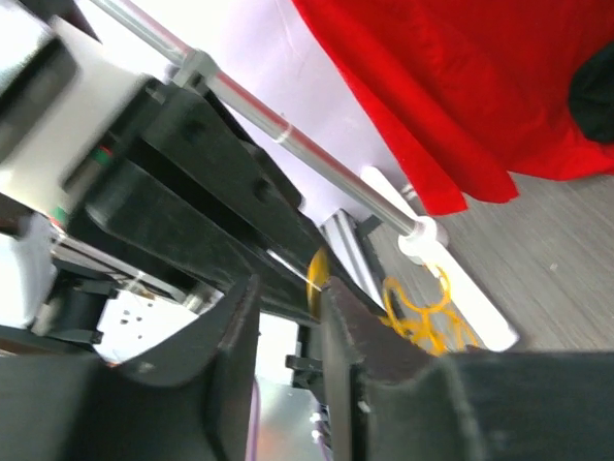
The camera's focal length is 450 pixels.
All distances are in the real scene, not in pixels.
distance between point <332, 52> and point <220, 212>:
19.7 centimeters.
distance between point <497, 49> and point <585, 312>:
25.0 centimeters.
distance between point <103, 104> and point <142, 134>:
1.6 centimeters.
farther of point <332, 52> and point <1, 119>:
Point <332, 52>.
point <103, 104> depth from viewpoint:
13.7 centimeters.
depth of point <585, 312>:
41.0 centimeters.
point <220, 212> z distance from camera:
15.9 centimeters.
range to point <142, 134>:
13.6 centimeters.
